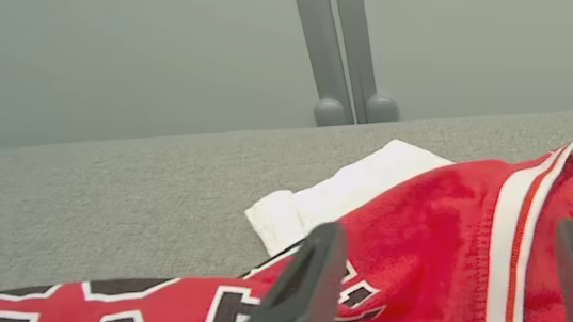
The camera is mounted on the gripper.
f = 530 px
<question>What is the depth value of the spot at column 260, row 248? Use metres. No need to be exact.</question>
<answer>approximately 0.28 m</answer>
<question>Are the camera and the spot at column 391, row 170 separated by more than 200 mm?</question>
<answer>yes</answer>
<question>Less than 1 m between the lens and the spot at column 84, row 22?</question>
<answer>yes</answer>
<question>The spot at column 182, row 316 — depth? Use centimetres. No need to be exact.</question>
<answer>approximately 19 cm</answer>
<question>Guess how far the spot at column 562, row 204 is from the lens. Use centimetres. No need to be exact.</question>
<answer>approximately 20 cm</answer>
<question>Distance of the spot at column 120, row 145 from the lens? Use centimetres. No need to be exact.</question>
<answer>approximately 43 cm</answer>
